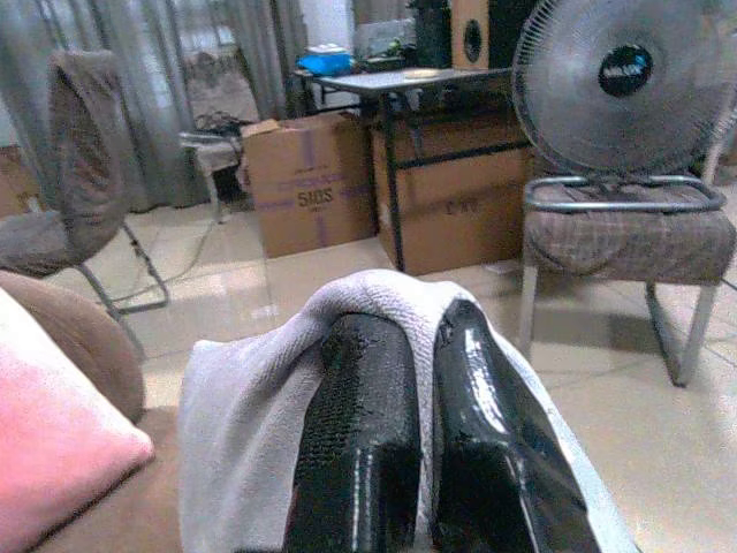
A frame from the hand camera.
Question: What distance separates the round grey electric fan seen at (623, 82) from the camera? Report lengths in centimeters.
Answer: About 94 cm.

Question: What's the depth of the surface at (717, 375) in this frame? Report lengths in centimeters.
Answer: About 114 cm.

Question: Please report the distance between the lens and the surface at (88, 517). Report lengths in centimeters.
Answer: About 52 cm.

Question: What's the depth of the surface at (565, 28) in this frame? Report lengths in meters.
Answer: About 0.98 m.

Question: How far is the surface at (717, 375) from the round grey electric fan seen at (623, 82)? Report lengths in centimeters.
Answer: About 74 cm.

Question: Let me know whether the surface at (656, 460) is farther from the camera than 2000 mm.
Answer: No.

